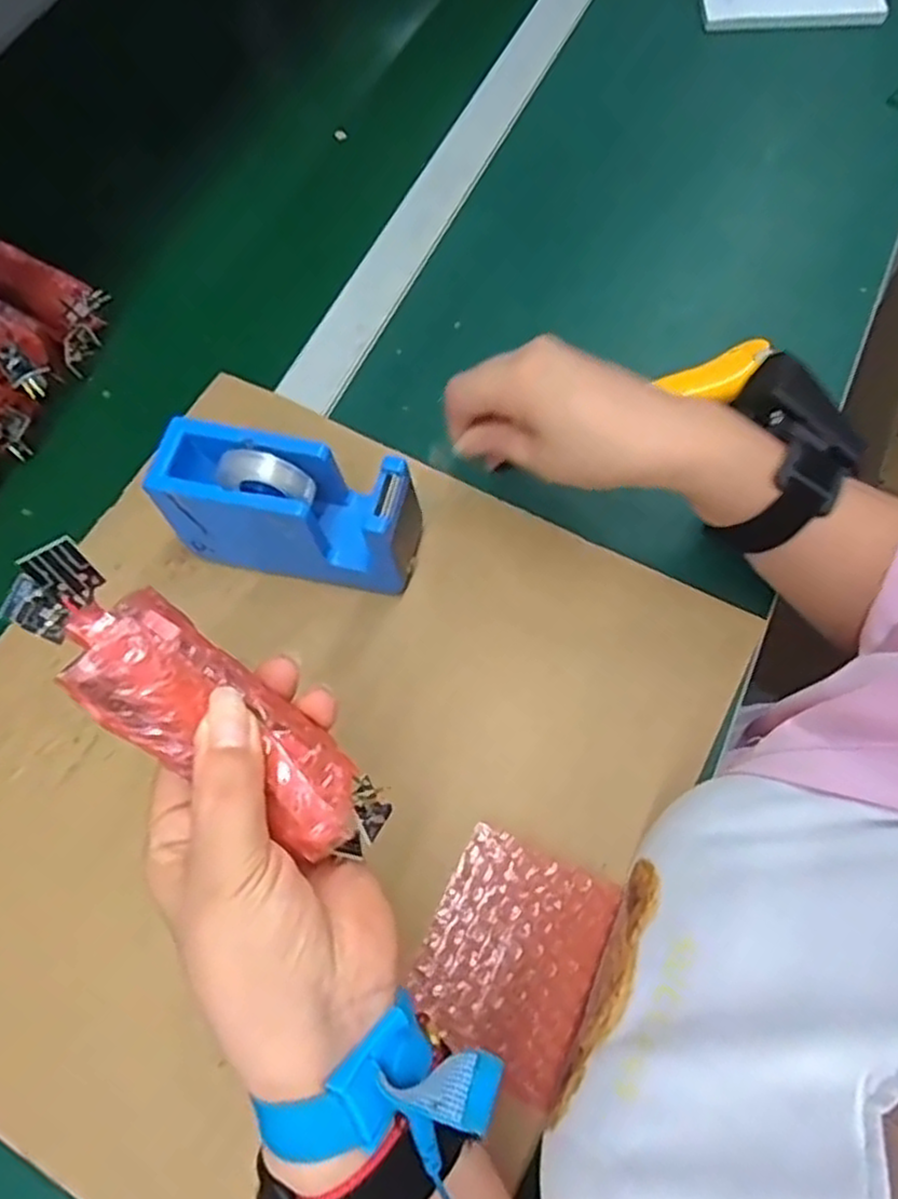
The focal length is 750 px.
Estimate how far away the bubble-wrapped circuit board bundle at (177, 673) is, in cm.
23.9
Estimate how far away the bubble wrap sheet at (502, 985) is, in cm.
34.4
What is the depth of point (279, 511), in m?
0.374
